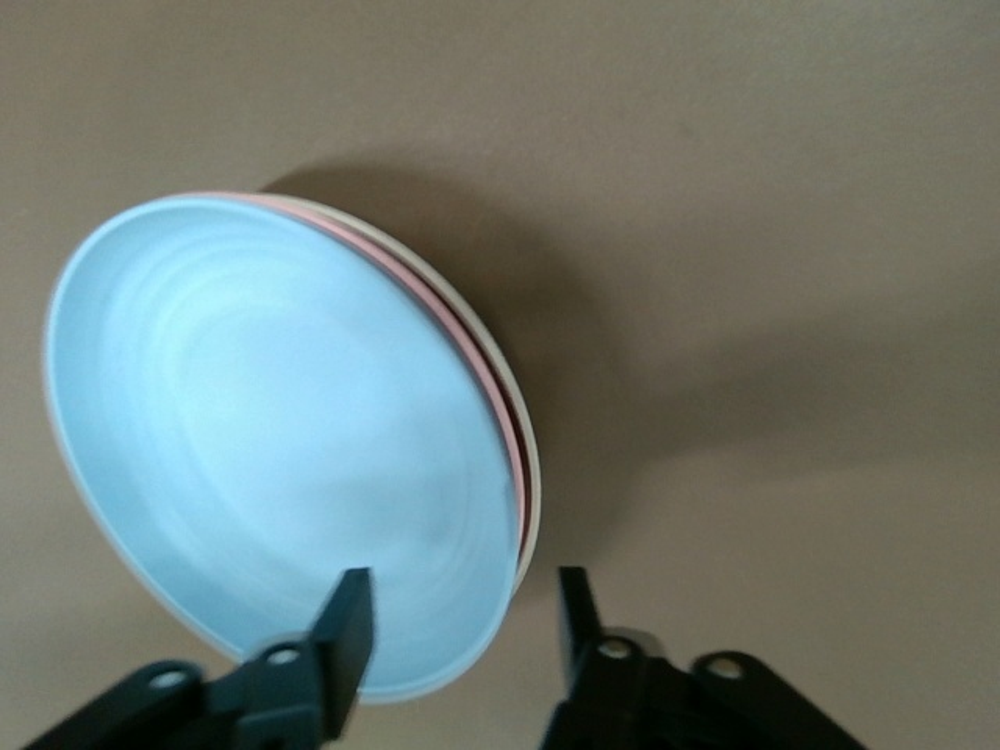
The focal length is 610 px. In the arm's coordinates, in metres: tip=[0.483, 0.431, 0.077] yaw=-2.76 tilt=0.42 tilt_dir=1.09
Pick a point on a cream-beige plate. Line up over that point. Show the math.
Cream-beige plate: pixel (530, 453)
Going straight down, the gripper lands at: (506, 519)
Error right in the picture ≈ 0.003 m
Error up in the picture ≈ 0.015 m
Picture right, in the arm's axes = (cos(yaw), sin(yaw)) = (cos(-2.76), sin(-2.76)) = (-0.928, -0.372)
Picture up, in the arm's axes = (-sin(yaw), cos(yaw)) = (0.372, -0.928)
Move = error right × picture right + error up × picture up = 0.003 × (-0.928, -0.372) + 0.015 × (0.372, -0.928) = (0.003, -0.015) m
Goal = tip + move = (0.483, 0.431) + (0.003, -0.015) = (0.486, 0.416) m
Length of the move = √(0.003² + (-0.015)²) = 0.015 m
Lined up to begin with (within 0.02 m)? 0.015 < 0.02, so yes
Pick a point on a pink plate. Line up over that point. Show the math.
Pink plate: pixel (455, 336)
Going straight down, the gripper lands at: (506, 519)
Error right in the picture ≈ -0.019 m
Error up in the picture ≈ 0.058 m
Picture right, in the arm's axes = (cos(yaw), sin(yaw)) = (cos(-2.76), sin(-2.76)) = (-0.928, -0.372)
Picture up, in the arm's axes = (-sin(yaw), cos(yaw)) = (0.372, -0.928)
Move = error right × picture right + error up × picture up = -0.019 × (-0.928, -0.372) + 0.058 × (0.372, -0.928) = (0.039, -0.047) m
Goal = tip + move = (0.483, 0.431) + (0.039, -0.047) = (0.522, 0.384) m
Length of the move = √(0.039² + (-0.047)²) = 0.061 m
Lined up to begin with (within 0.02 m)? 0.061 ≥ 0.02, so no
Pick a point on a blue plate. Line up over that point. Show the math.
Blue plate: pixel (283, 453)
Going straight down, the gripper lands at: (506, 519)
Error right in the picture ≈ -0.105 m
Error up in the picture ≈ -0.005 m, ignoring height (the point only appears above the landing spot because of the viewpoint)
Picture right, in the arm's axes = (cos(yaw), sin(yaw)) = (cos(-2.76), sin(-2.76)) = (-0.928, -0.372)
Picture up, in the arm's axes = (-sin(yaw), cos(yaw)) = (0.372, -0.928)
Move = error right × picture right + error up × picture up = -0.105 × (-0.928, -0.372) + (-0.005) × (0.372, -0.928) = (0.096, 0.044) m
Goal = tip + move = (0.483, 0.431) + (0.096, 0.044) = (0.579, 0.475) m
Length of the move = √(0.096² + 0.044²) = 0.106 m
Lined up to begin with (within 0.02 m)? 0.106 ≥ 0.02, so no
